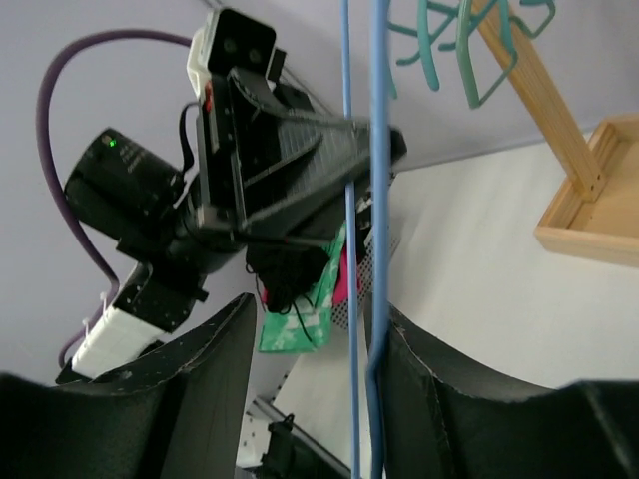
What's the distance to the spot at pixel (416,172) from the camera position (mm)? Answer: 1052
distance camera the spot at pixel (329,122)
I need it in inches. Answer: 7
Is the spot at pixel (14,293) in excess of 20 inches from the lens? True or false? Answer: True
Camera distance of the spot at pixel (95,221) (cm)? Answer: 27
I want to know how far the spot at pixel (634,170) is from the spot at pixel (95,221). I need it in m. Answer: 0.71
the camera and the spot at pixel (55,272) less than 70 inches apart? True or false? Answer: True
